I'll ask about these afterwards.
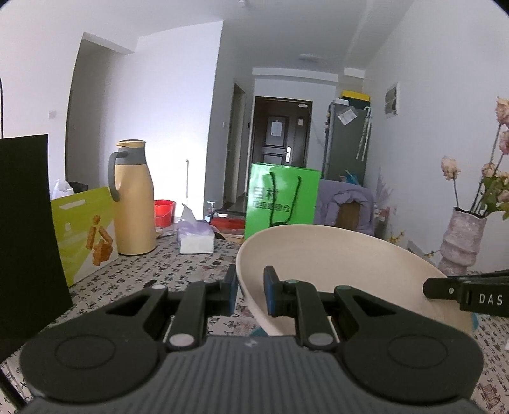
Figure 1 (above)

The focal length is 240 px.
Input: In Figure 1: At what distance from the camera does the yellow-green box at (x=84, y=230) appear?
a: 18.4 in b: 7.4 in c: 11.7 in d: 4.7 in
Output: a
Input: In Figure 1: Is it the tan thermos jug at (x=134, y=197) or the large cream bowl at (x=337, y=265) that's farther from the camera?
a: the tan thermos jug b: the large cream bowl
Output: a
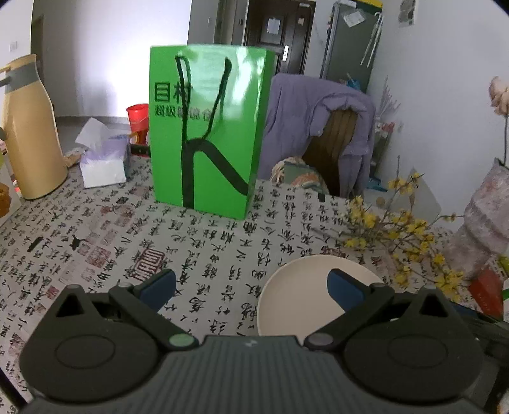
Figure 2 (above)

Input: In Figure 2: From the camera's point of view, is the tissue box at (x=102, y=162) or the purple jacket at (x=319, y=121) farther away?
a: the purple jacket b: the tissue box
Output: a
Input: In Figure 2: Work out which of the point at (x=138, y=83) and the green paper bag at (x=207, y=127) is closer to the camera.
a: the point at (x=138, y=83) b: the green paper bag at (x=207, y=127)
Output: b
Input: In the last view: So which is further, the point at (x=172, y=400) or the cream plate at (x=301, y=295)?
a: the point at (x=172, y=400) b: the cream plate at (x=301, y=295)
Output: b
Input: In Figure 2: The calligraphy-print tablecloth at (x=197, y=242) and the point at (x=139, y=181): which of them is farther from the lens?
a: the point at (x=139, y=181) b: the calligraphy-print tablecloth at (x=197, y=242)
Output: a
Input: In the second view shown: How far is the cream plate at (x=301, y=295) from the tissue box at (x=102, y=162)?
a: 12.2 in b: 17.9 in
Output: b
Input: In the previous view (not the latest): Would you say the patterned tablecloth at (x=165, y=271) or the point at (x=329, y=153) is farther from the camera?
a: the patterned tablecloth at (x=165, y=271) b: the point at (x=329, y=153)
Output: b
